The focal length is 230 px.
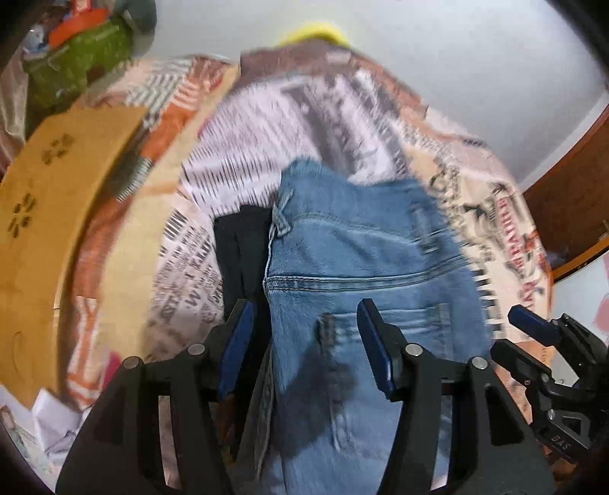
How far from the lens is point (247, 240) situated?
207mm

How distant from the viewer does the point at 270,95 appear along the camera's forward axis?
0.281 m

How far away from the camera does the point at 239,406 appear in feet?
0.493

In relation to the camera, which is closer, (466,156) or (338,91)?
(338,91)

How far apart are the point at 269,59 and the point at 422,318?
44.1 centimetres

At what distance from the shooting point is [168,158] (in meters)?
0.259

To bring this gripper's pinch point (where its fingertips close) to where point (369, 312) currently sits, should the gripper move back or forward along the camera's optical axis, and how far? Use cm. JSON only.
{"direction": "back", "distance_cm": 2.3}

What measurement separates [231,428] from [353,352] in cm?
12.1

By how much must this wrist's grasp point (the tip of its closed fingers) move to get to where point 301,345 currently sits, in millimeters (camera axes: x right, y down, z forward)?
(-2, 28, 7)

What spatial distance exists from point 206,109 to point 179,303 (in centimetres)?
30.7

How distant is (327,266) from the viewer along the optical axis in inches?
6.33

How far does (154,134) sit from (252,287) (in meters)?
0.400

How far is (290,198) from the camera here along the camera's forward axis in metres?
0.190

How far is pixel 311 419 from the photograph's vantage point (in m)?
0.123

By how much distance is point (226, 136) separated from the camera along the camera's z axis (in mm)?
248

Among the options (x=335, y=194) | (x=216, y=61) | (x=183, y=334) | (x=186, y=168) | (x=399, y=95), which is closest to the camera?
(x=183, y=334)

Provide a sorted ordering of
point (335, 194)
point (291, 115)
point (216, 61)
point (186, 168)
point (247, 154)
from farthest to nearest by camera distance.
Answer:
point (216, 61) > point (291, 115) > point (247, 154) > point (186, 168) > point (335, 194)

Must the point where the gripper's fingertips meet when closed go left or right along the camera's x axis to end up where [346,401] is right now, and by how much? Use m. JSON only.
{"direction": "right", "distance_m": 0.028}

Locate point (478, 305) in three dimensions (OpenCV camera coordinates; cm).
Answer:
(15.1, 5.3, 15.8)

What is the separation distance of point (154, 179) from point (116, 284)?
0.141m

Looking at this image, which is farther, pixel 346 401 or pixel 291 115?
pixel 291 115

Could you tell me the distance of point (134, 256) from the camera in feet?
0.567

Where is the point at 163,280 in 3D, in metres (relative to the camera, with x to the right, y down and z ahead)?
(-0.124, 0.030, 0.175)

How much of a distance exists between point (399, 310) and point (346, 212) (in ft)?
0.294

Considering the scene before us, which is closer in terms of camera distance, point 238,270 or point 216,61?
point 238,270

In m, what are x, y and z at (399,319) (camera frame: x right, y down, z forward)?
(0.072, 0.057, 0.163)

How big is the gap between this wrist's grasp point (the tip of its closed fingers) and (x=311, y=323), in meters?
0.020
